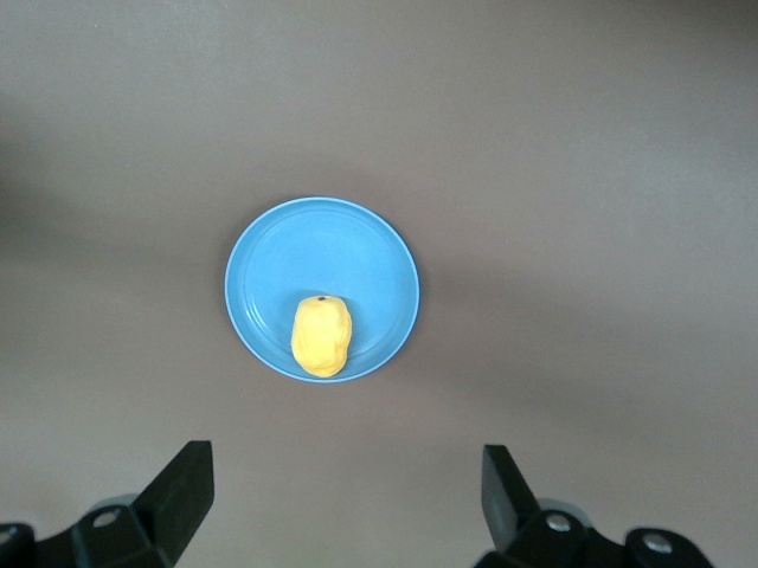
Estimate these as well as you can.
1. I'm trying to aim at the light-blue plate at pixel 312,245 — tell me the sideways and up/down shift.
Left 0.058 meters and up 0.065 meters
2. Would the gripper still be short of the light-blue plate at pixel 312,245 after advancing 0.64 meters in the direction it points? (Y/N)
N
